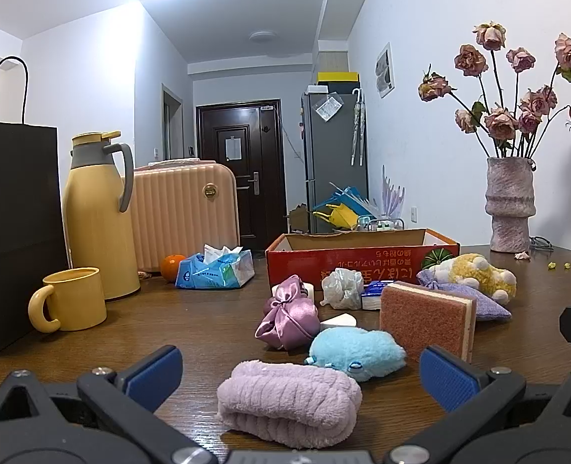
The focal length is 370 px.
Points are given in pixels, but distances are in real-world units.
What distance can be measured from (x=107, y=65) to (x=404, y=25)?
2.403m

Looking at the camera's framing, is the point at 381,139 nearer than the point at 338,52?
Yes

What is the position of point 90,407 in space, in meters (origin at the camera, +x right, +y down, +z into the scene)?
(-0.050, 0.043, 0.077)

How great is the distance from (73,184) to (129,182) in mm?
113

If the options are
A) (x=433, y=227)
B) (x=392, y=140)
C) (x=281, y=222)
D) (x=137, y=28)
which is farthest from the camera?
(x=281, y=222)

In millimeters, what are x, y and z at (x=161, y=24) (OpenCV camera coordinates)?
(-1302, -2170, 3303)

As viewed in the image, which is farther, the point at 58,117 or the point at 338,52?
the point at 338,52

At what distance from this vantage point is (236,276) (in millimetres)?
666

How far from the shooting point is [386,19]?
2.277m

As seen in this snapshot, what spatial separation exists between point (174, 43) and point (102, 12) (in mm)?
1233

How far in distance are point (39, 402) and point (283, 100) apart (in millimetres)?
5199

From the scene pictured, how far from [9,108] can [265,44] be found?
3.007 metres

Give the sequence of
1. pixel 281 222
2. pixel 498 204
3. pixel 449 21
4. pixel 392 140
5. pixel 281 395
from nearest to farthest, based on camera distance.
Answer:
pixel 281 395 → pixel 498 204 → pixel 449 21 → pixel 392 140 → pixel 281 222

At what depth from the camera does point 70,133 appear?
2808 mm

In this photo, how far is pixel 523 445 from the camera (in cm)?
5.1

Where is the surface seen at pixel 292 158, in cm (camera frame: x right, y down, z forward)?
(9.0, -100.0, 503.3)

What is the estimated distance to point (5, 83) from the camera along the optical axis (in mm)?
2729

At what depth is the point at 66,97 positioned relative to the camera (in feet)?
9.094

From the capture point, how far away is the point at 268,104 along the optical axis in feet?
16.199

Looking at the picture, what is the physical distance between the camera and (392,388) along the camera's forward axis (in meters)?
0.295

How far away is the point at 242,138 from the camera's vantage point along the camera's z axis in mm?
5002

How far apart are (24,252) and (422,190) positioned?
1.951 metres

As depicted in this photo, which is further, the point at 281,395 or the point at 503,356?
the point at 503,356
